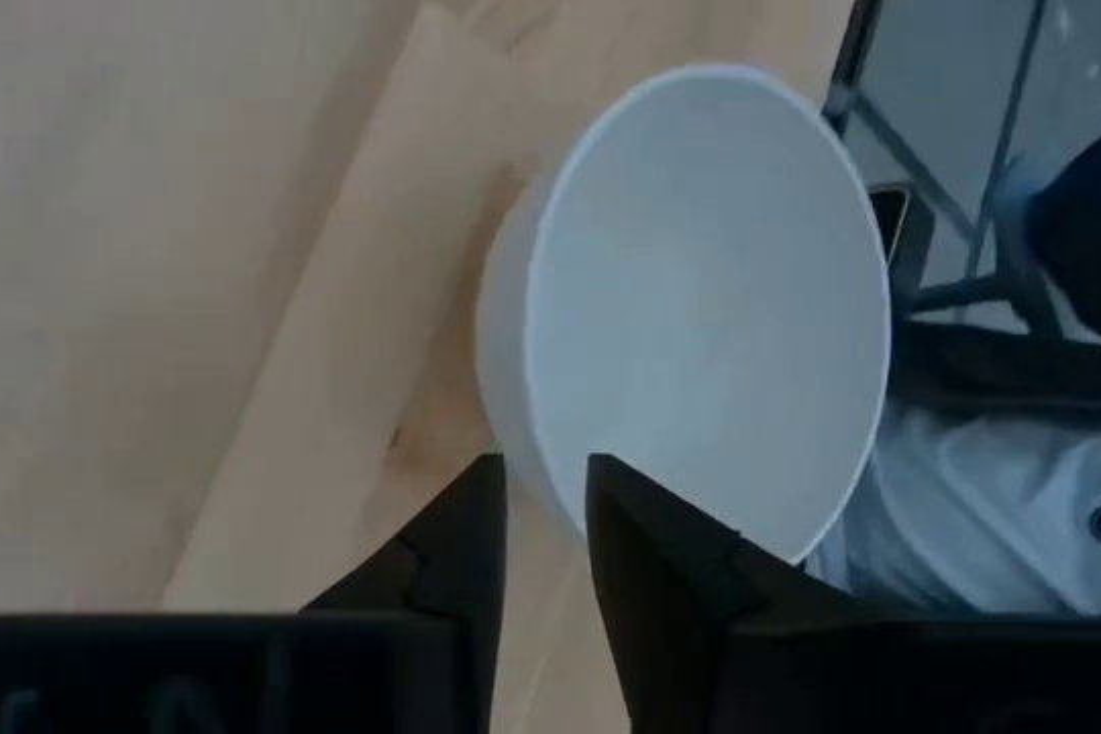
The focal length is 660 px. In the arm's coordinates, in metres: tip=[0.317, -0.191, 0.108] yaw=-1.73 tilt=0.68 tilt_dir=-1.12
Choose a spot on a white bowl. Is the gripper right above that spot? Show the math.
White bowl: pixel (682, 308)
Going straight down, the gripper lands at: (324, 442)
Gap right in the image: about 0.119 m
Gap up in the image: about 0.045 m
Image right, in the arm's axes = (cos(yaw), sin(yaw)) = (cos(-1.73), sin(-1.73)) = (-0.159, -0.987)
Image up, in the arm's axes = (-sin(yaw), cos(yaw)) = (0.987, -0.159)
Move = gap right * image right + gap up * image up = 0.119 * (-0.159, -0.987) + 0.045 * (0.987, -0.159) = (0.025, -0.125) m
Goal = tip + move = (0.317, -0.191) + (0.025, -0.125) = (0.342, -0.316) m
Distance to move = sqrt(0.025^2 + (-0.125)^2) = 0.127 m
Lined up (within 0.02 m)? 0.127 >= 0.02, so no
